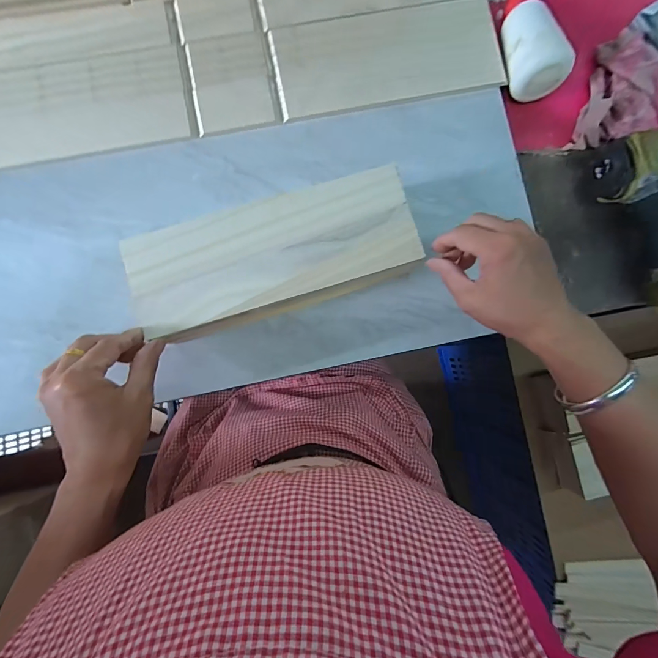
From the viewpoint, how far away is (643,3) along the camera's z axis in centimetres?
45.1

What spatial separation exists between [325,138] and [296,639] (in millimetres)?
444

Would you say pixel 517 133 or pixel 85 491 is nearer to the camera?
pixel 85 491

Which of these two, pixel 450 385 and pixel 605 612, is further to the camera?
pixel 450 385

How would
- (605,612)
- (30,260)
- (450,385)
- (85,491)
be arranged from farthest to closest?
(450,385)
(605,612)
(30,260)
(85,491)

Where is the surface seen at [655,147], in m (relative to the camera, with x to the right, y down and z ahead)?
(0.351, -0.195, 0.365)

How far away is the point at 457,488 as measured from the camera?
3.320 feet

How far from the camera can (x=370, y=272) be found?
0.341 m

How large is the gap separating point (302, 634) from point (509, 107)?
0.552 metres

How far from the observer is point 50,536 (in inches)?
10.29

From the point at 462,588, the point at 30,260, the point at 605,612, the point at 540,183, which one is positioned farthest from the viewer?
the point at 605,612

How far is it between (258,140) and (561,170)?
0.374 metres

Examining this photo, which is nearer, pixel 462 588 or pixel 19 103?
pixel 462 588

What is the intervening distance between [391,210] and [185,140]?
26.3 centimetres

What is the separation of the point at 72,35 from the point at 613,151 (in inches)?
25.74

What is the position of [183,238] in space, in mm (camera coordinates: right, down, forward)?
(-143, -90, 339)

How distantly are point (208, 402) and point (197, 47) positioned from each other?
1.423 feet

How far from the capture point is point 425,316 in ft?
1.279

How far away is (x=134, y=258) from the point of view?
0.329 m

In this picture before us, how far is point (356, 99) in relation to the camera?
0.413 m

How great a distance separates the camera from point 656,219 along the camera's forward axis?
15.16 inches

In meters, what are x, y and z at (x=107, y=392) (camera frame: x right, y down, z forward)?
(-0.173, 0.049, 0.270)

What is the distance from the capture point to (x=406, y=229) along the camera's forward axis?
337 millimetres
